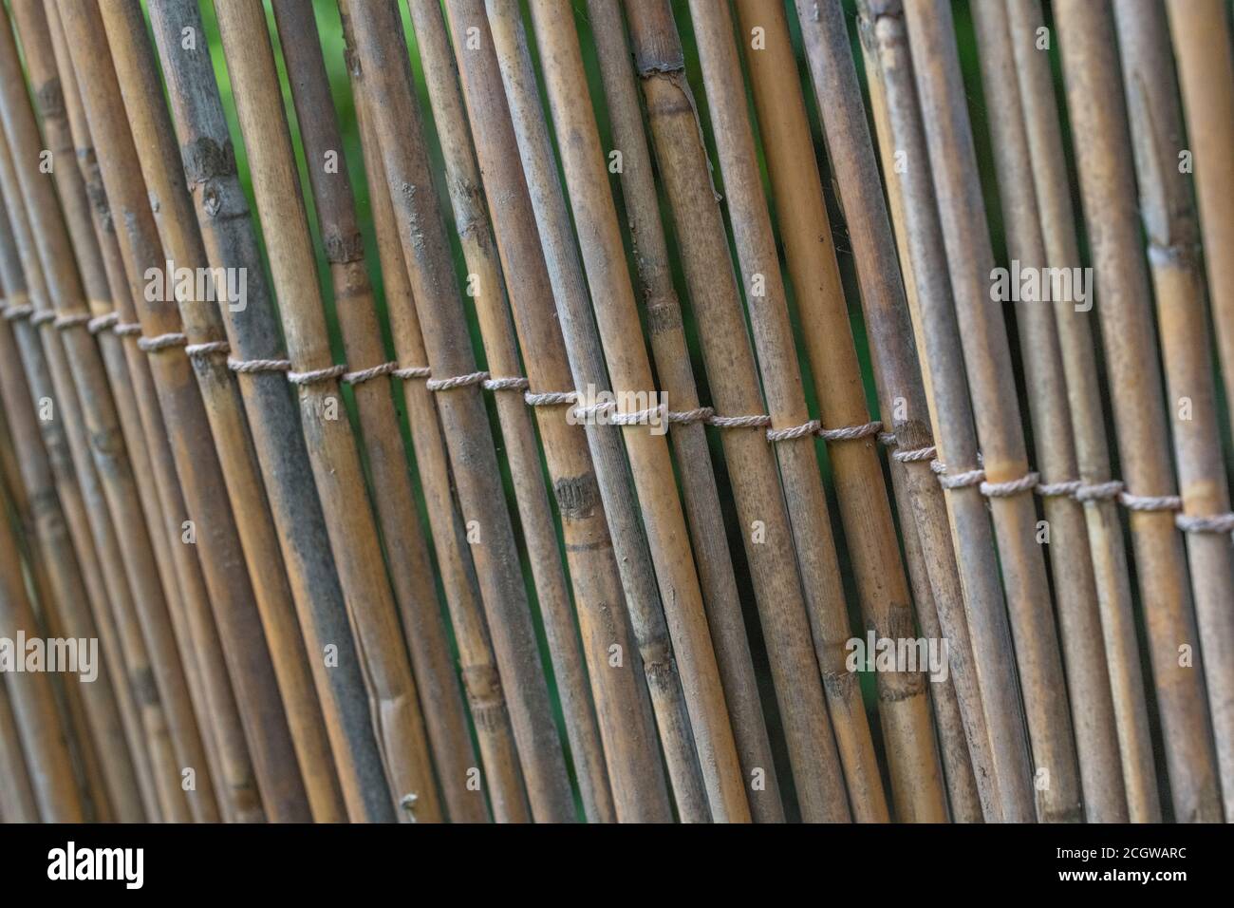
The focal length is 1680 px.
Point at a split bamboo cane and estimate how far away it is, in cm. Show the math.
Location: (442, 494)
Opposite edges: (344, 25), (510, 822)
Size in pixels = sqrt((510 - 344)^2 + (822 - 25)^2) = 814 px
Real size ≈ 19.0 cm
Depth = focal length * real size / size in pixels = 1680 * 19.0 / 814 = 39.2 cm
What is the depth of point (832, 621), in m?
0.367
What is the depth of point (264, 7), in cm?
38.4
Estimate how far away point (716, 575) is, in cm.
37.1
